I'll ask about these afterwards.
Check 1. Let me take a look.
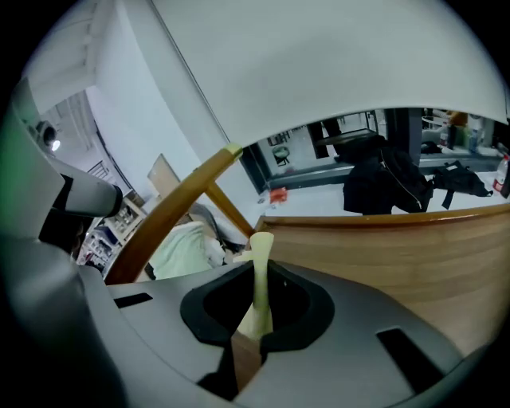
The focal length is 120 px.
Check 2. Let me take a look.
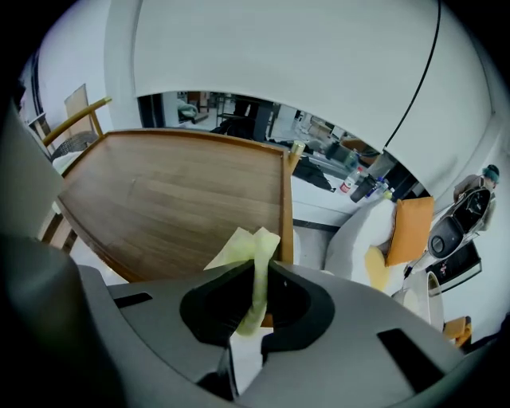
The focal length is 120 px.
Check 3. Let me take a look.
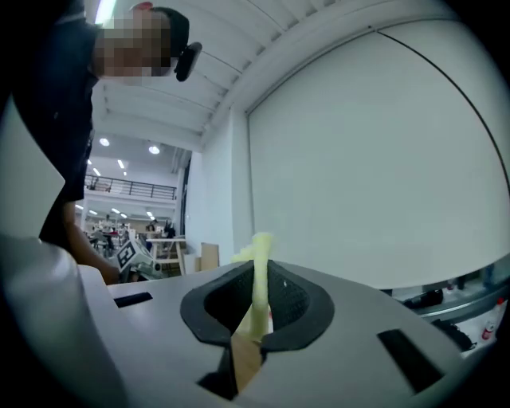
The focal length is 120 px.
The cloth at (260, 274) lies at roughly 0.096 metres from the camera.
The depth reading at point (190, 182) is 2.549 metres.
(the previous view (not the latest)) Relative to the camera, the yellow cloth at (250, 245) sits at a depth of 0.121 metres.
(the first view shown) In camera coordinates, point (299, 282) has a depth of 0.062 metres.
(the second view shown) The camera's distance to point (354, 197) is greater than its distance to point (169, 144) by 0.495 metres.
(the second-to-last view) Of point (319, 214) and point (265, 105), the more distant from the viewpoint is point (319, 214).
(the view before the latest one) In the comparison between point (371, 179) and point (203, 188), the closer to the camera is point (203, 188).
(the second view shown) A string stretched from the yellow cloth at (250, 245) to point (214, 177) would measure 0.121 metres.
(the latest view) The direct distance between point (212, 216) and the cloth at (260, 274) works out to 1.324 metres.
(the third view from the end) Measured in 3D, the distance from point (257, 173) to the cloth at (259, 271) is 0.773 metres.
